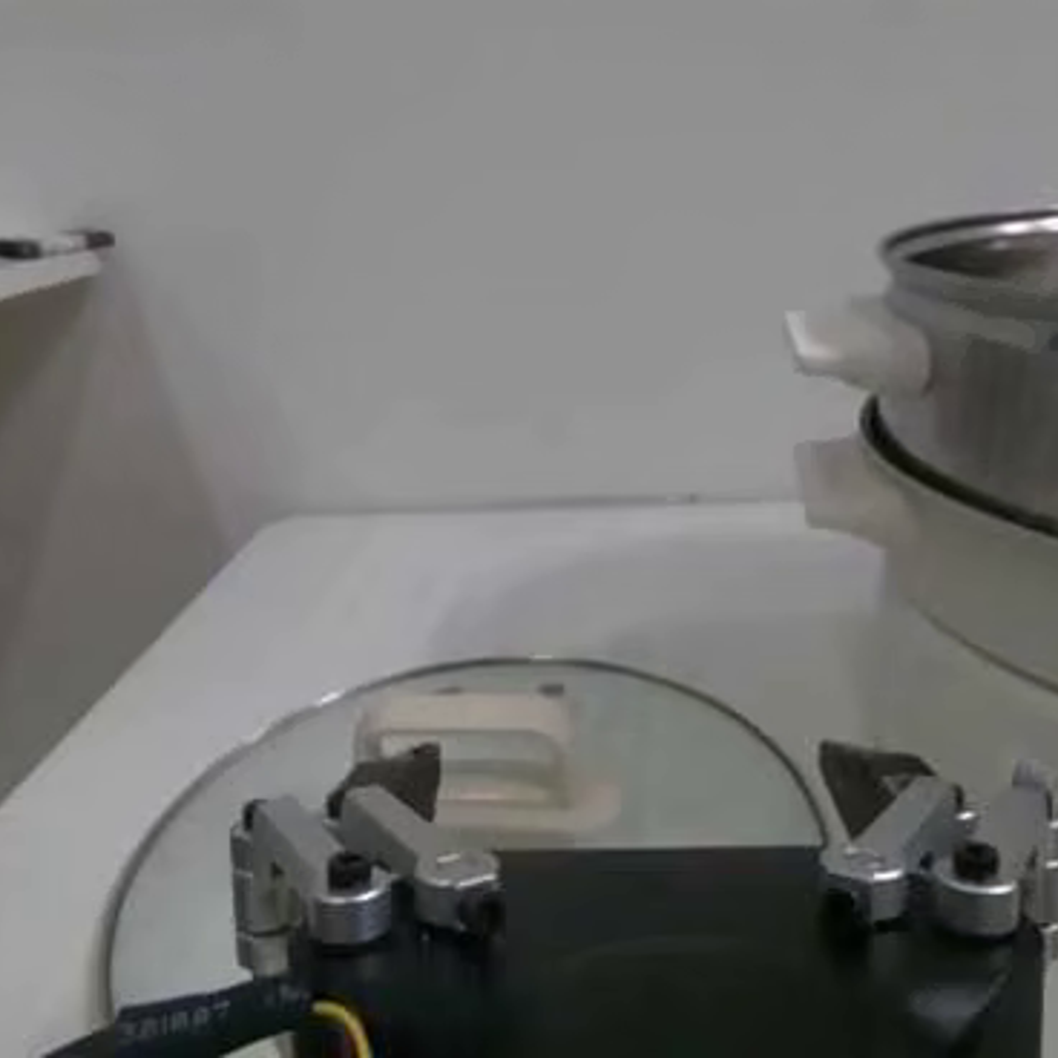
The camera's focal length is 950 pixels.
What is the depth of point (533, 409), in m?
0.70
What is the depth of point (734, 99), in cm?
60.9
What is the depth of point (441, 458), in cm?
72.0
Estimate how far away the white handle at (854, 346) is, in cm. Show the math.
Actual span ≈ 4.8 cm
Edges: (789, 346), (927, 346)
Span in pixels = 927 - 789 = 138 px
Distance = focal length × actual span / span in pixels = 950 × 4.8 / 138 = 33.0 cm
